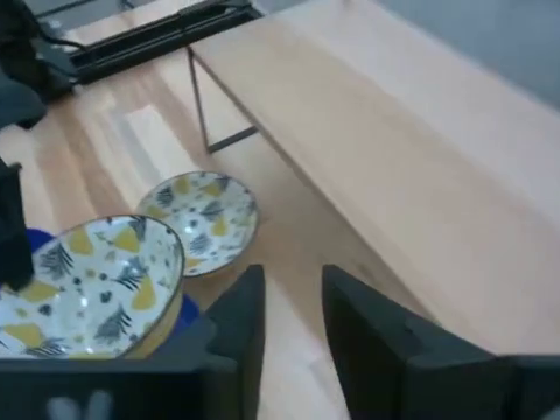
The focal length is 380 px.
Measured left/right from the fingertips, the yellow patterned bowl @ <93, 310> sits 116 mm to the left.
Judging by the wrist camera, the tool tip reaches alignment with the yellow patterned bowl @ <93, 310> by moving down.
